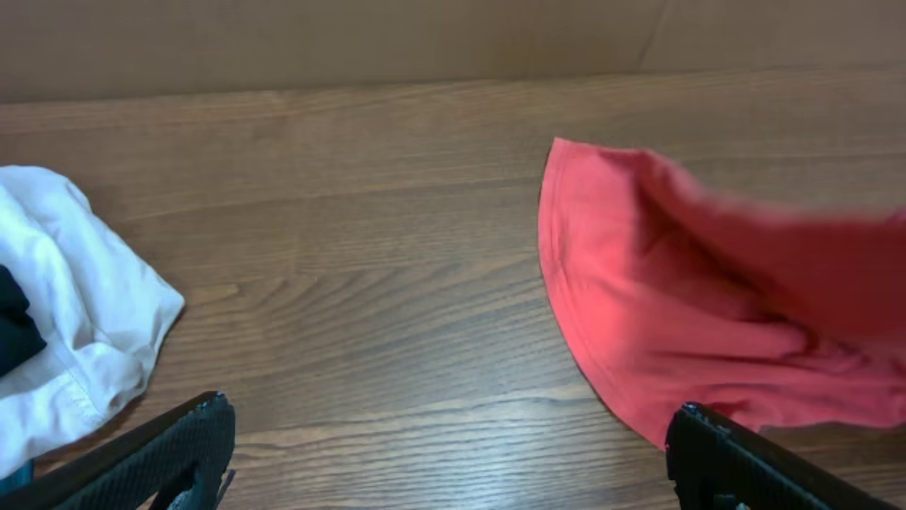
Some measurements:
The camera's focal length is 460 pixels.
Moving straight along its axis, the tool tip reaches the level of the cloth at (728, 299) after 27 centimetres.
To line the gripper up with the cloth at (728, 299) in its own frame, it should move 24 centimetres right and 14 centimetres down.
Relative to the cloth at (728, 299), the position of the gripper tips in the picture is lower.
